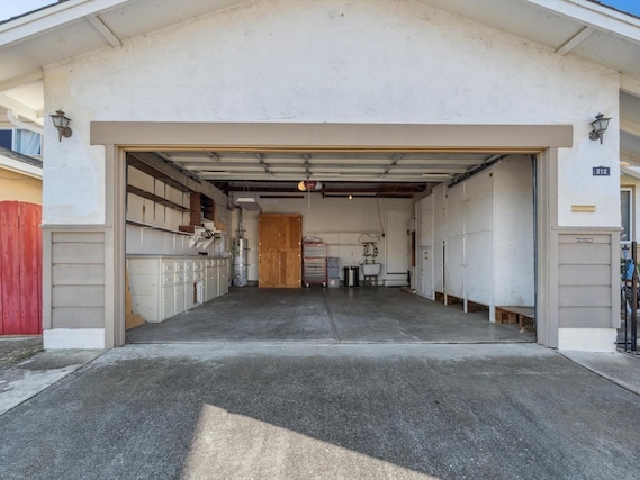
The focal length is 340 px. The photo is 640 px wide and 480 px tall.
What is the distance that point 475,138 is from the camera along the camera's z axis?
4012 millimetres

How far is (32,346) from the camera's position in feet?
13.3

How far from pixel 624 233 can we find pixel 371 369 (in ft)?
24.5

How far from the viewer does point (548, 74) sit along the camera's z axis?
397 cm

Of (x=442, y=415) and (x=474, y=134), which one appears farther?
(x=474, y=134)

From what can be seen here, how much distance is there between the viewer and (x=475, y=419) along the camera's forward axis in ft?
7.74

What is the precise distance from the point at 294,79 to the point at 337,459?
12.4ft

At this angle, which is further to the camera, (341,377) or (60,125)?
(60,125)

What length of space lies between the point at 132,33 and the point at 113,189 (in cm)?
181

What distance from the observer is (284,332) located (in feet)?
15.5

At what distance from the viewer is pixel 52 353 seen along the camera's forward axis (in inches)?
149

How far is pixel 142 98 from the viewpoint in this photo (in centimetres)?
398

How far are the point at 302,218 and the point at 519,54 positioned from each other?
9.18m

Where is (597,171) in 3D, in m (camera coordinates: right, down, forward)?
(3.27, -0.81, 3.95)

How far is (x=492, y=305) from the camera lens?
559 cm

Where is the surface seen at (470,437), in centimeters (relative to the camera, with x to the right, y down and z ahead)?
(95, 125, 213)

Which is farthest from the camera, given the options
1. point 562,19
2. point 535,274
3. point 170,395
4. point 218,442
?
point 535,274

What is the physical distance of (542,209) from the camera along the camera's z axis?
4.07 metres

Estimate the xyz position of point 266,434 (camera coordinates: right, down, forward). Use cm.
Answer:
(-35, 126, 218)

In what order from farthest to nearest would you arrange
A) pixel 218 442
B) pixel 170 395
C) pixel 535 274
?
pixel 535 274
pixel 170 395
pixel 218 442

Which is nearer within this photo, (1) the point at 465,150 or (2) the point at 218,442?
(2) the point at 218,442

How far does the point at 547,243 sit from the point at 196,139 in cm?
435

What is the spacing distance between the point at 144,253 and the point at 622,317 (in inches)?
317
